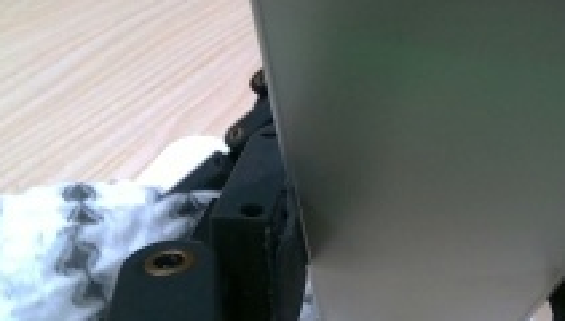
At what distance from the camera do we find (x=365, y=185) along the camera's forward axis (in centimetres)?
7.5

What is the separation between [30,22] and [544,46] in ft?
1.279

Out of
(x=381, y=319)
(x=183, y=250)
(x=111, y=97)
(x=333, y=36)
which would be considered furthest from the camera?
(x=111, y=97)

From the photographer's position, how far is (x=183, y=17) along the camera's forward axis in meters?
0.398

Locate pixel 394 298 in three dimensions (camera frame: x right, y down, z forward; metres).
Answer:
(0.020, 0.025, 0.103)

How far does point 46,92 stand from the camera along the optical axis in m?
0.330

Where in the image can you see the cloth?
(17, 250)

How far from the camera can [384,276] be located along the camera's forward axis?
0.096 metres

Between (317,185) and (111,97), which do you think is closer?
(317,185)

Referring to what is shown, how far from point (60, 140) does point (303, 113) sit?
0.839ft

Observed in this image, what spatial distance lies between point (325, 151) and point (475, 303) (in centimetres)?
4.2

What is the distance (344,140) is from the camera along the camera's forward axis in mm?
69

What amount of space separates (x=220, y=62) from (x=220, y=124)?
2.39 inches

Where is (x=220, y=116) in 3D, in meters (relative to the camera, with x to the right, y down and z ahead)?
(-0.031, -0.024, 0.317)

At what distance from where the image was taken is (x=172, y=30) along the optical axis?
1.262 ft

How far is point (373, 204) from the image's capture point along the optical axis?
7.8cm

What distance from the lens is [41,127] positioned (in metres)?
0.307

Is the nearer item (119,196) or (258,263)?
(258,263)
